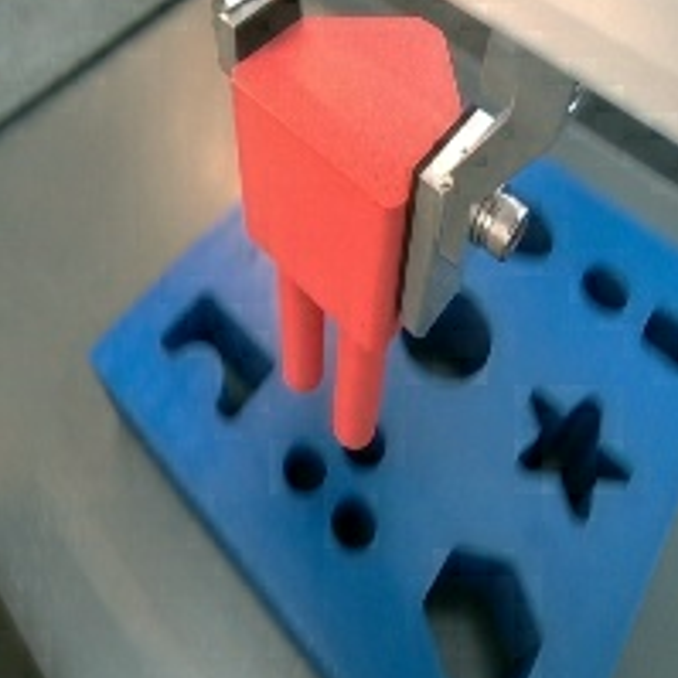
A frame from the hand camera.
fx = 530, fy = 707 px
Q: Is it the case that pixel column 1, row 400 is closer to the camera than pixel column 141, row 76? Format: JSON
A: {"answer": true}
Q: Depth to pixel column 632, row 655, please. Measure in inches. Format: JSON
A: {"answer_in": 9.4}
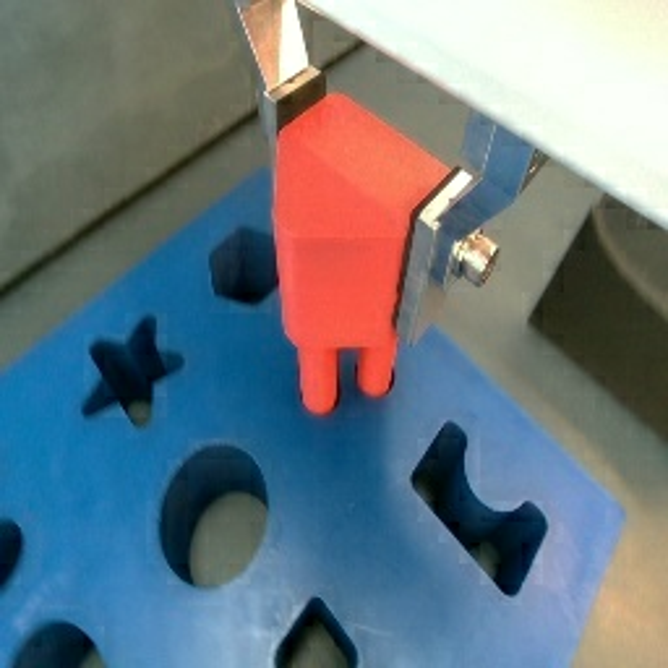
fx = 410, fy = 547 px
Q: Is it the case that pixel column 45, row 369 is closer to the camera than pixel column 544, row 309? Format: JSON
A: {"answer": true}
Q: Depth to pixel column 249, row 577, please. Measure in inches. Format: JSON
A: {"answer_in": 5.9}
